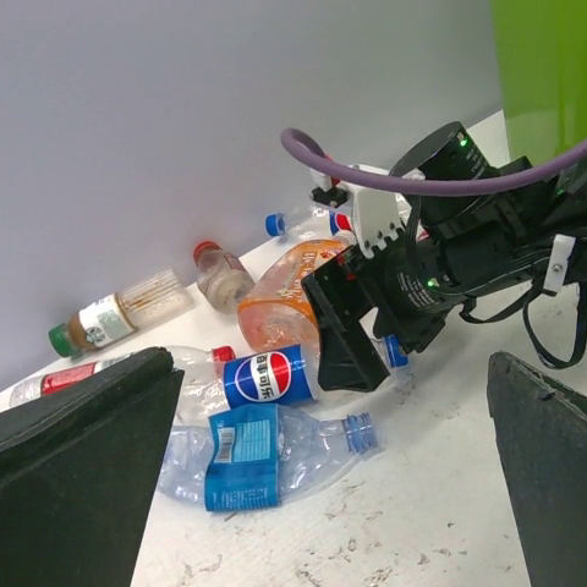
Q: What's the forward offset of the lime-green bin at 585,49 from the fingertips along the tool axis?
A: About 0.370 metres, forward only.
Q: Left or right: where is the lime-green bin at 585,49 relative to the jaws?
A: From what I can see, right.
